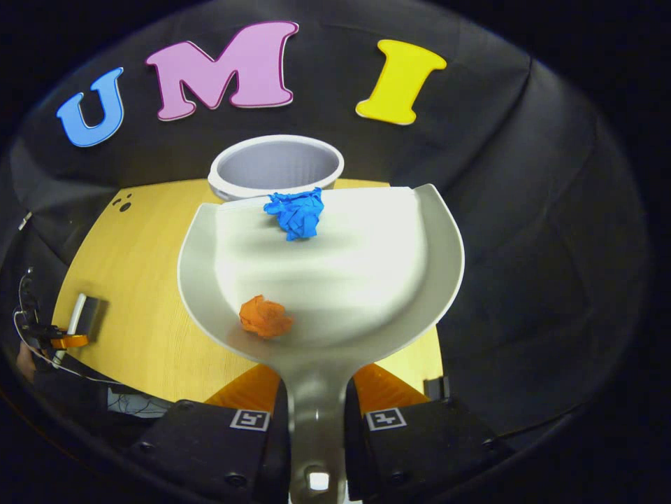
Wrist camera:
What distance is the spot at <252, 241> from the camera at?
Roughly 17.1 centimetres from the viewpoint.
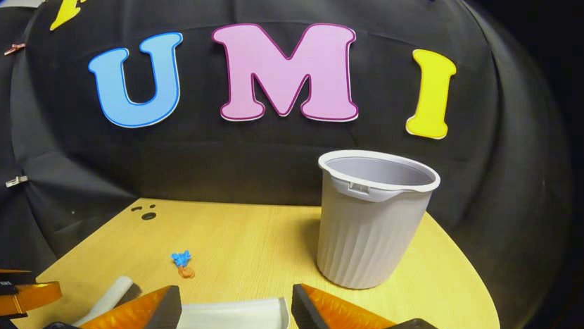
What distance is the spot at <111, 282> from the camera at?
Roughly 29.8 centimetres from the viewpoint.
